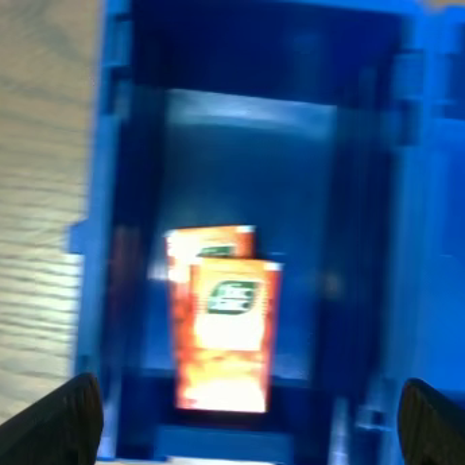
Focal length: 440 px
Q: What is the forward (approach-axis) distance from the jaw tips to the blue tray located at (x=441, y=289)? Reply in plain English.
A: The remaining forward travel before the fingers are even with the blue tray located at (x=441, y=289) is 118 millimeters.
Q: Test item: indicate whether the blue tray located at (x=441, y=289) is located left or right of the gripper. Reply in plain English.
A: The lateral correction needed for the blue tray located at (x=441, y=289) is to the right.
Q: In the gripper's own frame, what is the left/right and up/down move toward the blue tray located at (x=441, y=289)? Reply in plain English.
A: The in-plane displacement from the gripper axis to the blue tray located at (x=441, y=289) amounts to 91 millimeters right and 41 millimeters down.
